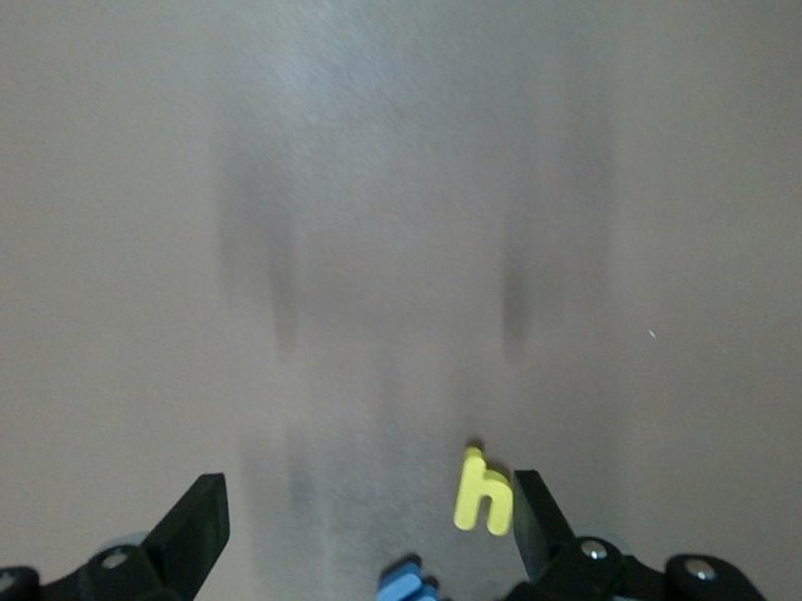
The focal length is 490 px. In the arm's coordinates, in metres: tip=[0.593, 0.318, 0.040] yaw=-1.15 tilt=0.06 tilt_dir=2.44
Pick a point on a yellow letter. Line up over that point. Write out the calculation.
Yellow letter: at (480, 482)
Going straight down, the gripper lands at: (383, 426)
Error right in the picture ≈ 0.041 m
Error up in the picture ≈ -0.022 m
Picture right, in the arm's axes = (cos(yaw), sin(yaw)) = (cos(-1.15), sin(-1.15)) = (0.408, -0.913)
Picture up, in the arm's axes = (-sin(yaw), cos(yaw)) = (0.913, 0.408)
Move = error right × picture right + error up × picture up = 0.041 × (0.408, -0.913) + (-0.022) × (0.913, 0.408) = (-0.003, -0.046) m
New position = tip + move = (0.593, 0.318) + (-0.003, -0.046) = (0.590, 0.272) m
Length of the move = √((-0.003)² + (-0.046)²) = 0.046 m
Lined up to begin with (within 0.02 m)? 0.046 ≥ 0.02, so no
